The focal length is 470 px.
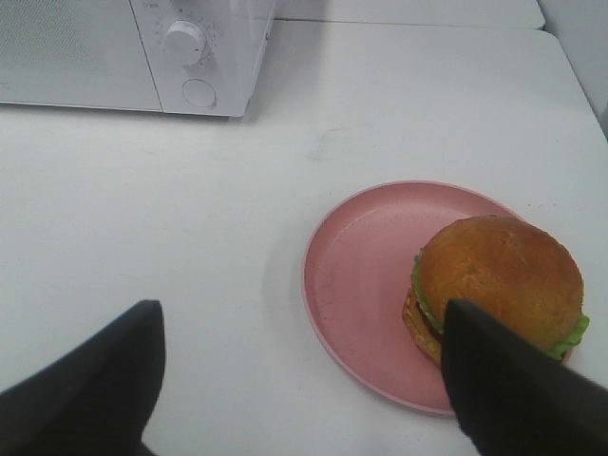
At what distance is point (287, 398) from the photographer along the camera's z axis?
0.346m

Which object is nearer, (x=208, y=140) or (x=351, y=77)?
(x=208, y=140)

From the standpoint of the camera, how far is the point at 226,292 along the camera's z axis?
0.404 m

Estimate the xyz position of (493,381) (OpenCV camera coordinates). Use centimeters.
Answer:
(3.8, 3.4, 9.5)

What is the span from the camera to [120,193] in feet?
1.568

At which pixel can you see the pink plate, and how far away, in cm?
(357,275), 40.6 cm

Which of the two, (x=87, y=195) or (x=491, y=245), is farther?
(x=87, y=195)

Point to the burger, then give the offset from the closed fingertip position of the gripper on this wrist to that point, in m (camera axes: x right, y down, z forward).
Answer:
(498,275), offset (0.113, 0.008, 0.159)

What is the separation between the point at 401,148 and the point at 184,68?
0.794 ft

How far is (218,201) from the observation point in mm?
469

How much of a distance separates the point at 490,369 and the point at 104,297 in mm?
372

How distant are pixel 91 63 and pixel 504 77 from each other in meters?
0.481

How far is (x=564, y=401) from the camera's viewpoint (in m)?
0.075

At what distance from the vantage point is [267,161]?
50.5cm

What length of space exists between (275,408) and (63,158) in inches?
13.86

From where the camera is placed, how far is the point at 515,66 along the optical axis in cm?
61.1

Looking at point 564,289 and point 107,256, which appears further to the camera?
point 107,256

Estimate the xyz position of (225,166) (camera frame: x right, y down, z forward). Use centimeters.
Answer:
(-8.3, -4.6, 50.1)

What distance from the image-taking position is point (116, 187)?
1.584 feet
